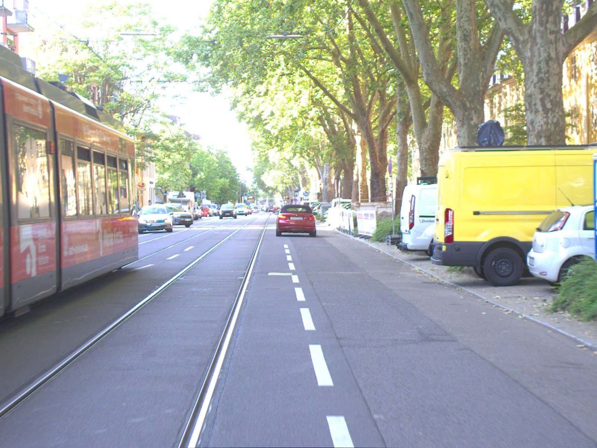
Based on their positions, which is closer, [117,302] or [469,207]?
[117,302]

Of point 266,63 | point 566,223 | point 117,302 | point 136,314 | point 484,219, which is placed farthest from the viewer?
point 266,63

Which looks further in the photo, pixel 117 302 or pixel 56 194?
pixel 117 302

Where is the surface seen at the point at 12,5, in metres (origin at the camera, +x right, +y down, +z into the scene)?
(-15.35, -11.64, 68.28)

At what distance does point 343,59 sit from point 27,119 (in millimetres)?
59014

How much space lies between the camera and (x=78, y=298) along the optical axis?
68.5ft

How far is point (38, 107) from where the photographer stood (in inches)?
624

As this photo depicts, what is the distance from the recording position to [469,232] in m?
23.2

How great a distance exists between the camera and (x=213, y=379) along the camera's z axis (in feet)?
36.5

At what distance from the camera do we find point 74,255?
59.8 feet

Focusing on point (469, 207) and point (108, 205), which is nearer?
point (108, 205)

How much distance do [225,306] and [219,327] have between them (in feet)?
9.89

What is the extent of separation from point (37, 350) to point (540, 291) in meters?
10.7

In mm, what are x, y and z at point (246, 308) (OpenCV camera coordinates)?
(-752, 1226, 18659)

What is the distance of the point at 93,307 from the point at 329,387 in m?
8.78

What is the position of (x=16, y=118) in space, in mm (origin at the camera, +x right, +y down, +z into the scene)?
(-3267, -1210, 14776)

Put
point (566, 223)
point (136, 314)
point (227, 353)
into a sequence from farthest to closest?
point (566, 223)
point (136, 314)
point (227, 353)

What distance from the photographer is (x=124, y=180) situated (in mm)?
24251

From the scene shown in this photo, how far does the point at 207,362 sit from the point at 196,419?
10.5ft

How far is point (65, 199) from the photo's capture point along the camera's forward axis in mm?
17436

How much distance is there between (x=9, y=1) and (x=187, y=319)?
54.8 metres

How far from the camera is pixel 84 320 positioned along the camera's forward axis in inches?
661

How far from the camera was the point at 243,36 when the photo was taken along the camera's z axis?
212 ft
